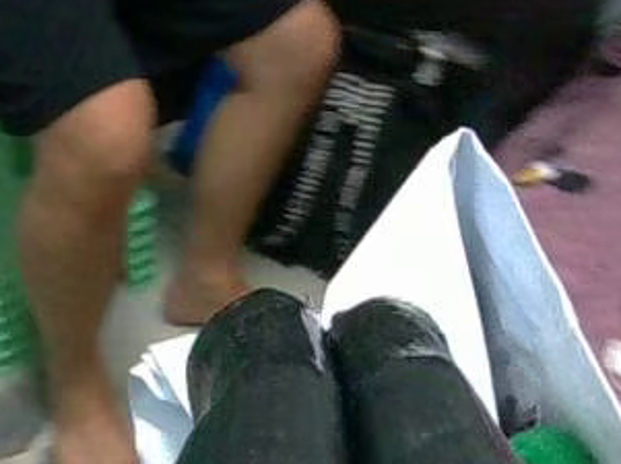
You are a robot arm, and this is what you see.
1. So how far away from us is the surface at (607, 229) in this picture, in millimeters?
785 mm
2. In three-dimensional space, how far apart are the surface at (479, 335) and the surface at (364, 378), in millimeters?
37 mm
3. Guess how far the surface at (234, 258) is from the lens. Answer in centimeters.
113.1 cm
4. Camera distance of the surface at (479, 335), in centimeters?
11.2 cm
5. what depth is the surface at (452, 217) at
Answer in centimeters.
11.2 cm
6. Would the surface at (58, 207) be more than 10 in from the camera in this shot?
yep
